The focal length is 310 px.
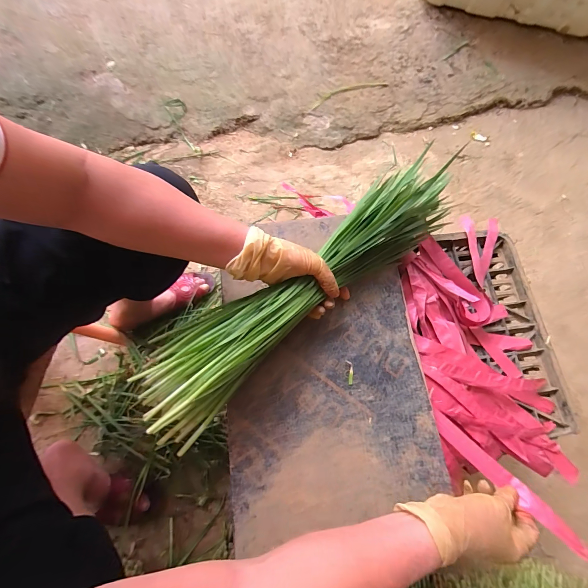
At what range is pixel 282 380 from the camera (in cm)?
40.7

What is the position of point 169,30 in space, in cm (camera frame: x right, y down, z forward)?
(-35.6, -75.6, 88.5)

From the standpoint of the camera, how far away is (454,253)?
528 mm

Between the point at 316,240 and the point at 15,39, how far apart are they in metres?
1.053

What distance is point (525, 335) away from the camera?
47.9 cm

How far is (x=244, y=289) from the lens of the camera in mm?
444

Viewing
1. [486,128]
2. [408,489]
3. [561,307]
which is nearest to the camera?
[408,489]

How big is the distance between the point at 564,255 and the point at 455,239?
58.6cm

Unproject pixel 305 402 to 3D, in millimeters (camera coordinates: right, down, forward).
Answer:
(15, 140, 400)

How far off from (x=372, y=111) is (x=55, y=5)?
0.956 m

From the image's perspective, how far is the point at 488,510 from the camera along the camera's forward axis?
1.008 feet

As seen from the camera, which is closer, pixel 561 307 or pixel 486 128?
pixel 561 307

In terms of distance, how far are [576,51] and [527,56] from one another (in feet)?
0.601

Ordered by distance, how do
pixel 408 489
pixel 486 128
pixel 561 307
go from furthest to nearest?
pixel 486 128 > pixel 561 307 > pixel 408 489

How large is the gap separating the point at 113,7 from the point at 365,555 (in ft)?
4.495

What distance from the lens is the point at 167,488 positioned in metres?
0.602

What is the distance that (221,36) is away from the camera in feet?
2.945

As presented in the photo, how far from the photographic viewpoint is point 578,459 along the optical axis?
68.6 centimetres

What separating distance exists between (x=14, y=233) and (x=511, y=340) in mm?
669

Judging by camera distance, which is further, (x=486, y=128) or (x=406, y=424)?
(x=486, y=128)

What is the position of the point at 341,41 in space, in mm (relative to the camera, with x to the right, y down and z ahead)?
(145, -761, 932)

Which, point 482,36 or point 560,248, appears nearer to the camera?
point 560,248

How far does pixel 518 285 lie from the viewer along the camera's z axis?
51.2cm
